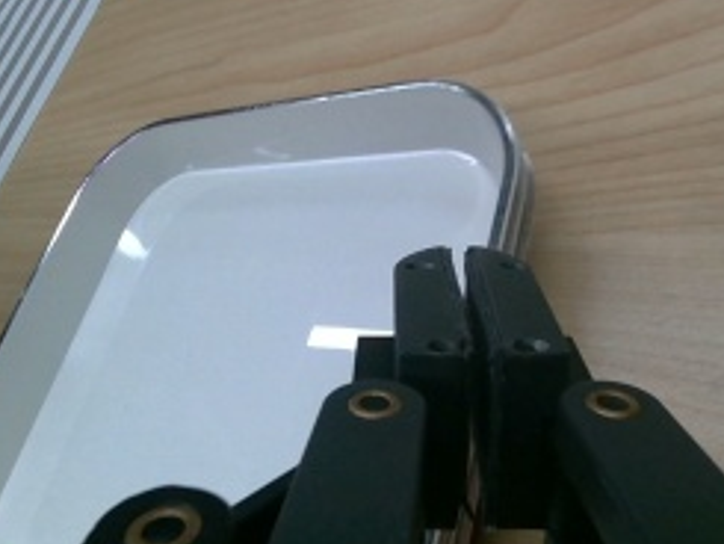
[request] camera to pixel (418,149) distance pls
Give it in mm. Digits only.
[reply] 179
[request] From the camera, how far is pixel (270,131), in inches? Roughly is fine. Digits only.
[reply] 8
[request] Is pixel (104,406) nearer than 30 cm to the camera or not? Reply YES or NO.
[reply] YES
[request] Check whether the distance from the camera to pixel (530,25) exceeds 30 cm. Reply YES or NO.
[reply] NO
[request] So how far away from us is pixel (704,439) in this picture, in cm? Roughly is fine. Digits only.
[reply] 12
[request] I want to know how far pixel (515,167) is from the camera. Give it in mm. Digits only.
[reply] 125
